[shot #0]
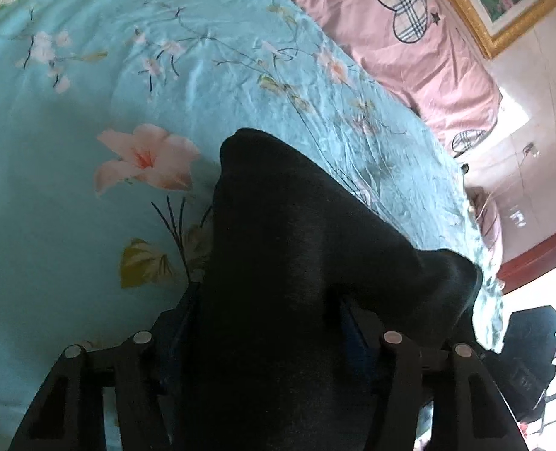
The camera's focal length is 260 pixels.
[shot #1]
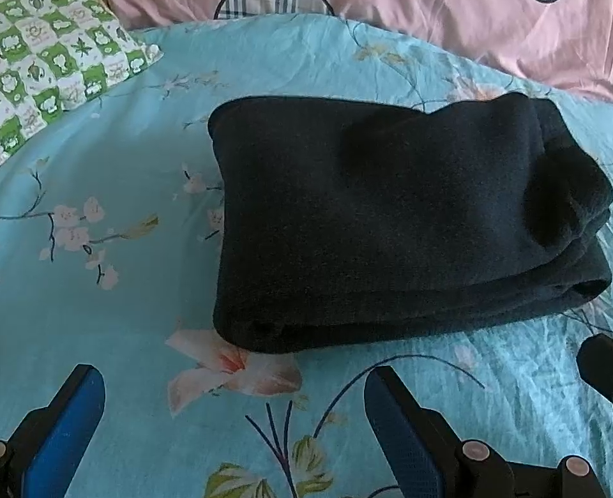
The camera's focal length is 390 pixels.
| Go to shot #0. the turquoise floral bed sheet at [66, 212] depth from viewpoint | 3.5 in |
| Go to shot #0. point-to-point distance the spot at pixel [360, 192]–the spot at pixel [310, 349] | 8.7 in |
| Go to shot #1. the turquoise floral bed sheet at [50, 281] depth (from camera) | 7.6 in |
